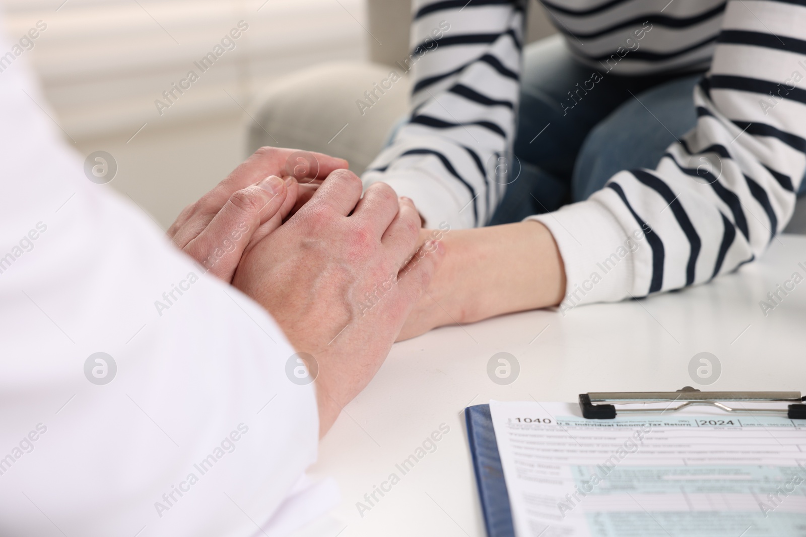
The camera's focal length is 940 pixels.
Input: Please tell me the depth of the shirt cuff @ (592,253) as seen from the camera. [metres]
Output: roughly 0.714 m
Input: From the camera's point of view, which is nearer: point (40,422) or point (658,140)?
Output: point (40,422)
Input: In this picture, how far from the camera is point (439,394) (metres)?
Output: roughly 0.603 m
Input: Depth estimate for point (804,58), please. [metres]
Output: roughly 0.730 m
